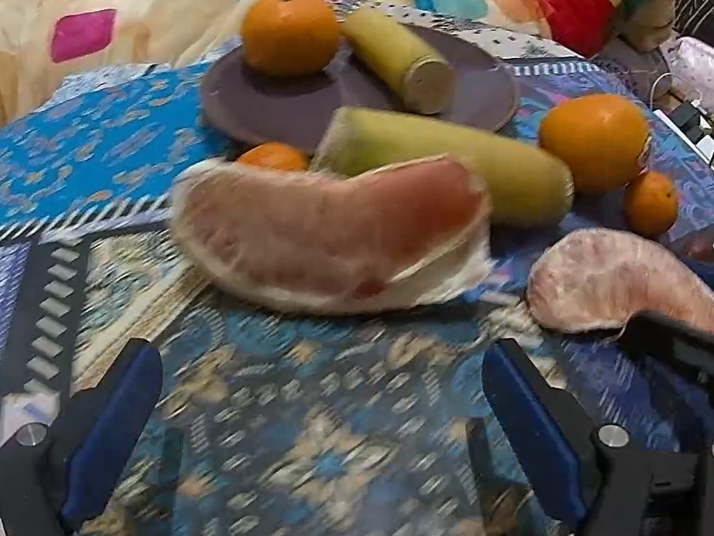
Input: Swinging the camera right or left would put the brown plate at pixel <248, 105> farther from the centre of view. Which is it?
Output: Right
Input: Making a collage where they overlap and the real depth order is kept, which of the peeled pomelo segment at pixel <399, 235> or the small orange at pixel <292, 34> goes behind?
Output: The small orange
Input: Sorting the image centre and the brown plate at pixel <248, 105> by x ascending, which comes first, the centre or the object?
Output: The object
